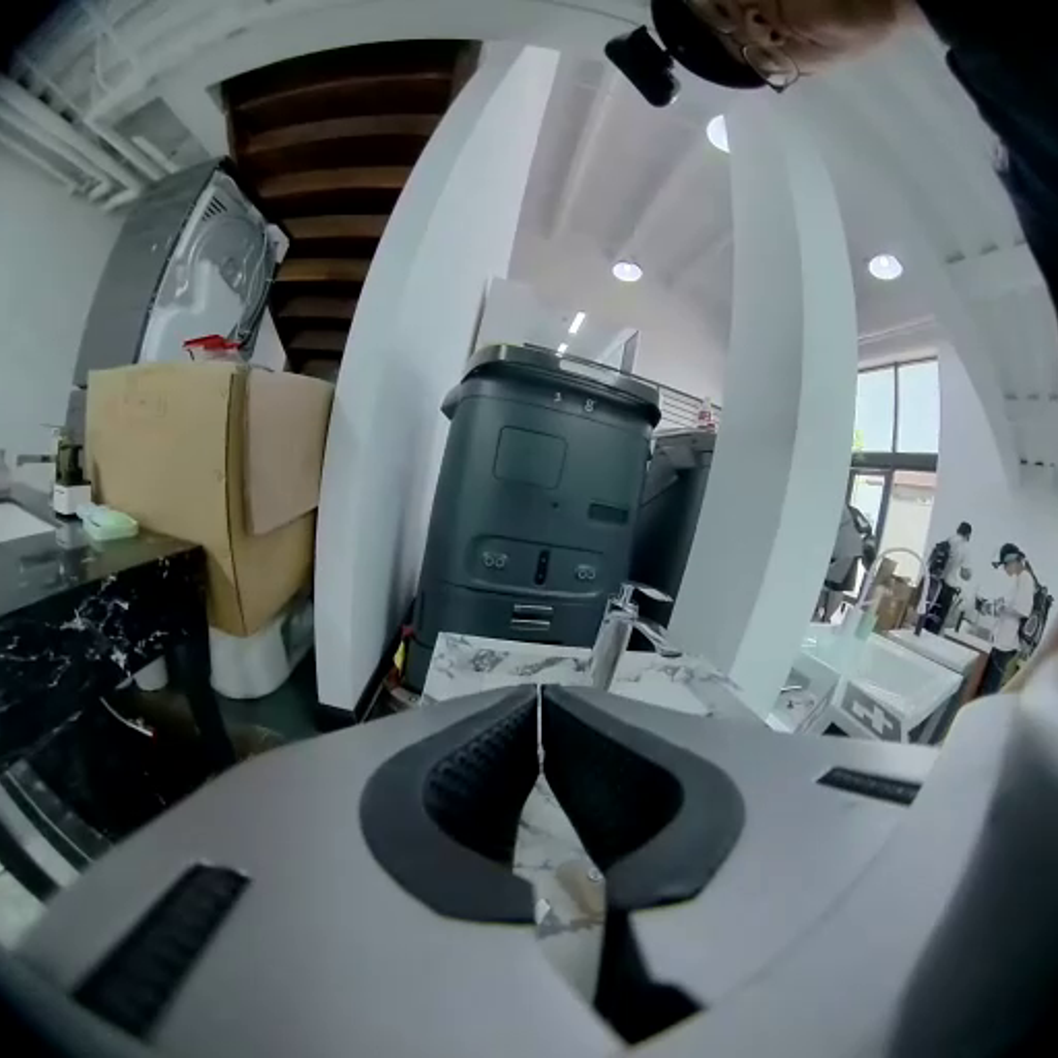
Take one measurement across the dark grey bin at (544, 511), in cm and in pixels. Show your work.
Actual size ≈ 51.5 cm
Edges: (433, 512), (633, 539)
Apparent size = √((633 - 433)² + (539 - 512)²) = 202 px
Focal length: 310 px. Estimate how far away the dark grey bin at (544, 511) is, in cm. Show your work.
Distance from the camera = focal length · actual size / apparent size = 310 · 51.5 / 202 = 79.0 cm
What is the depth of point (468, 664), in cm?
40.9
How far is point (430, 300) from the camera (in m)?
0.698
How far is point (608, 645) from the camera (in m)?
0.384
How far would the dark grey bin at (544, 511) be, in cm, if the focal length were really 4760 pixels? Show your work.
Distance from the camera = focal length · actual size / apparent size = 4760 · 51.5 / 202 = 1213.6 cm
